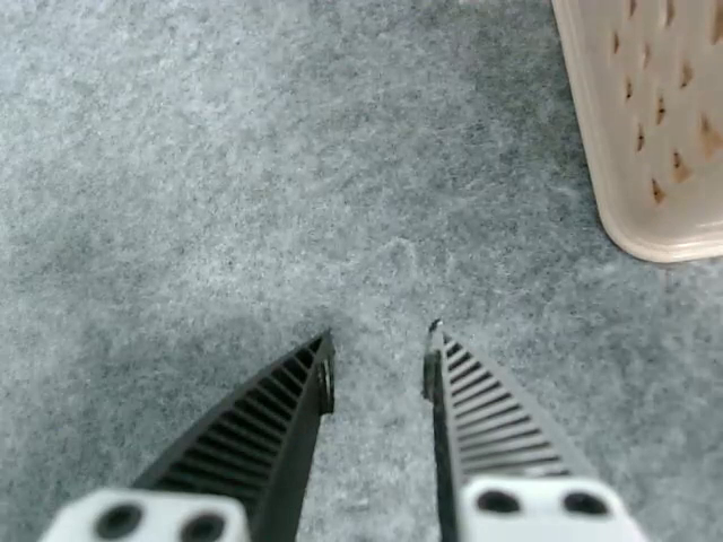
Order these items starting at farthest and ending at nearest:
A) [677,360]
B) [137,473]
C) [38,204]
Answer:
[38,204] > [137,473] > [677,360]

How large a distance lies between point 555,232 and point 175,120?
153 mm

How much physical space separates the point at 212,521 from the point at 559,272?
0.429 feet

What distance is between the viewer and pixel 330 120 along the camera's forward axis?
19.5 cm

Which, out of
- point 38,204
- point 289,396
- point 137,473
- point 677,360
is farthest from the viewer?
point 38,204

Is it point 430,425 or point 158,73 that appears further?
point 158,73

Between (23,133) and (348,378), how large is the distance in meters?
0.178

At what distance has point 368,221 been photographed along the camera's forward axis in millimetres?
182

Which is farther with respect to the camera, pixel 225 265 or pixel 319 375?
pixel 225 265

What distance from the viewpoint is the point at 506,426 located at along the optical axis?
0.092 metres

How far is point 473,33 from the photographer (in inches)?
7.60

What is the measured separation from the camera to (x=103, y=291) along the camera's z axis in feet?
0.639

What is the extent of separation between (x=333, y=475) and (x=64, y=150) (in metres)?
0.171

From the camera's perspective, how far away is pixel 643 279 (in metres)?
0.161

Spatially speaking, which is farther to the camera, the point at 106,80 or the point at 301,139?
the point at 106,80

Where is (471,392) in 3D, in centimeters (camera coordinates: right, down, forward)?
(2.2, 2.4, 10.2)

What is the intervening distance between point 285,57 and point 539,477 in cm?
18.2

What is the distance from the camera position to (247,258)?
0.188 meters

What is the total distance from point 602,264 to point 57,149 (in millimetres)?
217

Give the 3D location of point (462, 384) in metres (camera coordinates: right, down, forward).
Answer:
(0.021, 0.023, 0.104)

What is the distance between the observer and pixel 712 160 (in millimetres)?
110

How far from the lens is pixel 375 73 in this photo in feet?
0.644

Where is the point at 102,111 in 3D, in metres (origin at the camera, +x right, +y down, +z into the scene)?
(-0.109, -0.067, 0.216)
